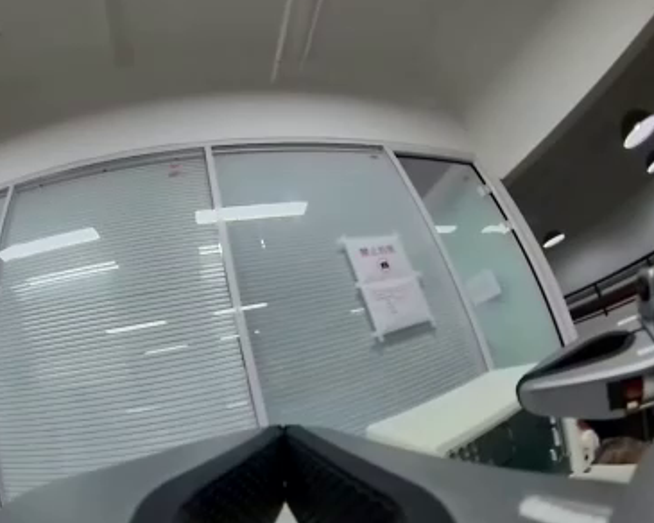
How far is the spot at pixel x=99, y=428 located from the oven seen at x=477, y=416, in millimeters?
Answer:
Estimated: 1038 mm.
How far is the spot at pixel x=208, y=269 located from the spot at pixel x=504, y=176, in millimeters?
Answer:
Estimated: 2250 mm.
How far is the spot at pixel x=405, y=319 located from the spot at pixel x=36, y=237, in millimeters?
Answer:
Estimated: 1662 mm.
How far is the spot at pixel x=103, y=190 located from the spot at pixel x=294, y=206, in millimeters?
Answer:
Estimated: 908 mm.
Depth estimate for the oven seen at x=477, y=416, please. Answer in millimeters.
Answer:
About 384 mm.
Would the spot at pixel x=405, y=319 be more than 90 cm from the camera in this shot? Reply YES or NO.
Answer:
YES
